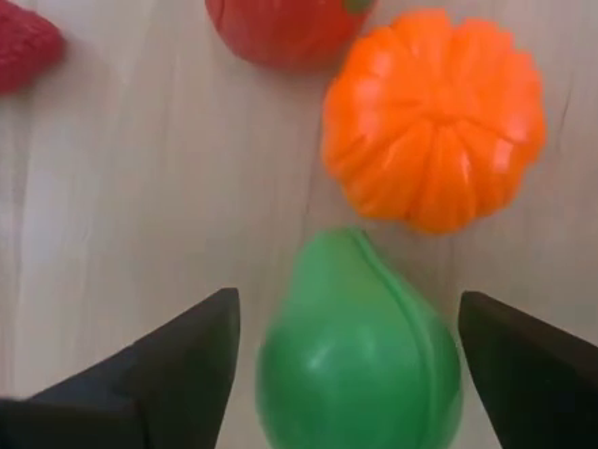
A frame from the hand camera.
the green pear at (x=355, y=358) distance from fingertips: 2 centimetres
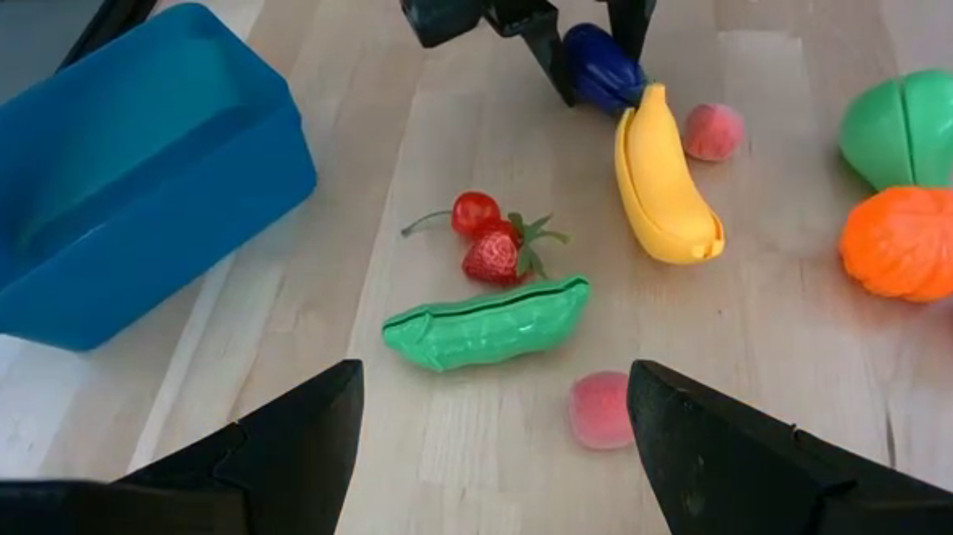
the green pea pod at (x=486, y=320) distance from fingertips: 11 centimetres
